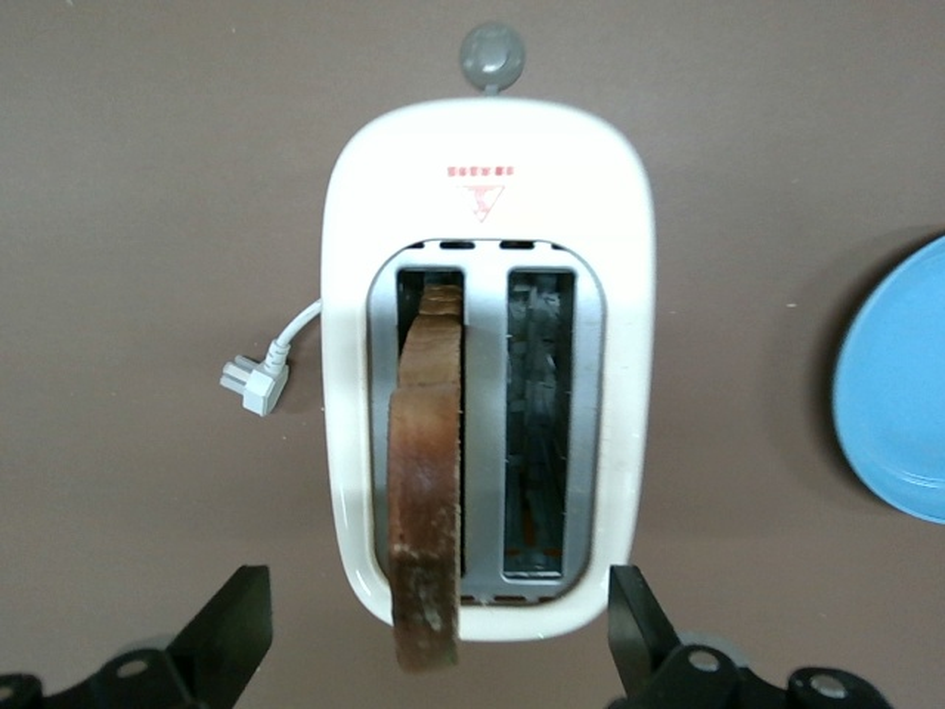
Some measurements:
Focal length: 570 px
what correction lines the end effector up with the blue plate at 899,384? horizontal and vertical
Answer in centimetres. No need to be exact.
29 right; 3 up

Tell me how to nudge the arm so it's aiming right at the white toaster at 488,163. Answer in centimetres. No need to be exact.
1 right; 13 up

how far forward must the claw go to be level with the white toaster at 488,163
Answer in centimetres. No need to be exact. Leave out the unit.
5

